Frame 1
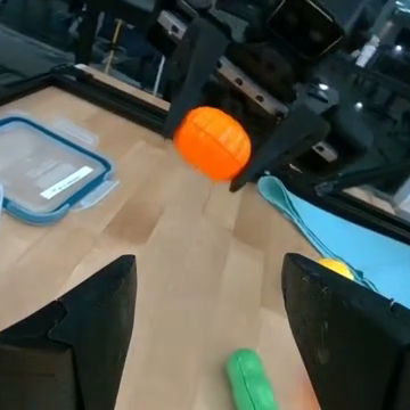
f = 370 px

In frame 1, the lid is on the left.
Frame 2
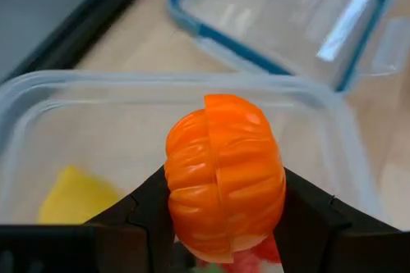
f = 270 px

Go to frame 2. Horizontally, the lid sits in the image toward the right.
